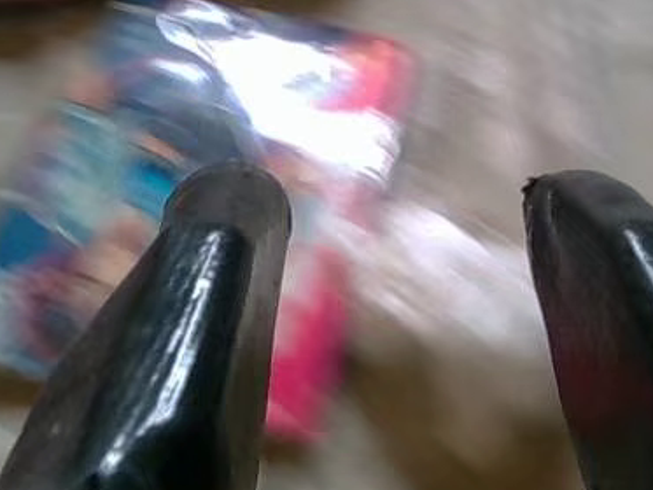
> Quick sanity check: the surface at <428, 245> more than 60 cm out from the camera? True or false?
False.
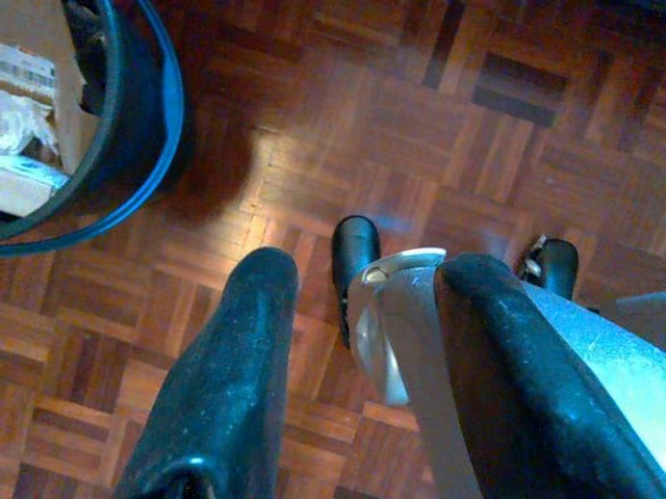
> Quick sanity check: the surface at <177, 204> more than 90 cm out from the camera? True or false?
False.
